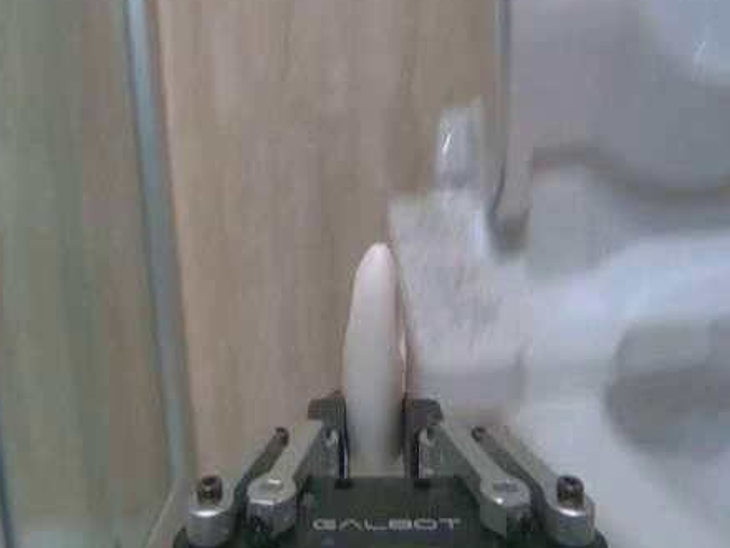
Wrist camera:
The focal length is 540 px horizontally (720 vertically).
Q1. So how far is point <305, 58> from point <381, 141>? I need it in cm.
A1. 13.9 cm

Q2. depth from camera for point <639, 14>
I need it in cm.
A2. 41.2 cm

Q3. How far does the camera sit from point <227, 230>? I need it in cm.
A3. 76.6 cm

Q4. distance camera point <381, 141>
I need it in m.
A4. 0.769 m

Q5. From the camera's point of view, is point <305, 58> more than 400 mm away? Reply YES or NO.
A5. YES

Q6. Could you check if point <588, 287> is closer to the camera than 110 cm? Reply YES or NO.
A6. YES

